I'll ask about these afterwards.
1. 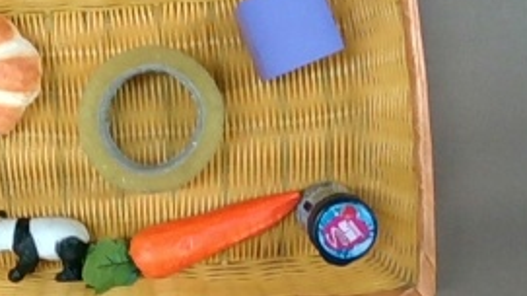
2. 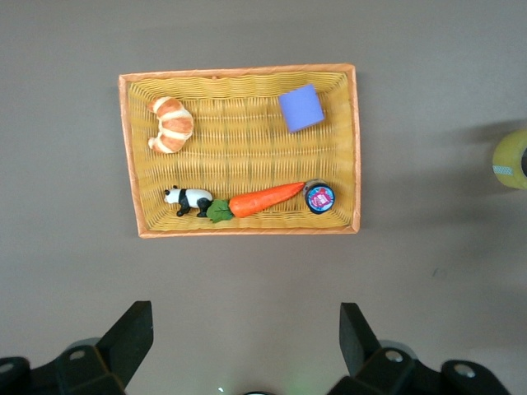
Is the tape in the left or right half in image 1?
left
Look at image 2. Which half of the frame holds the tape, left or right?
right
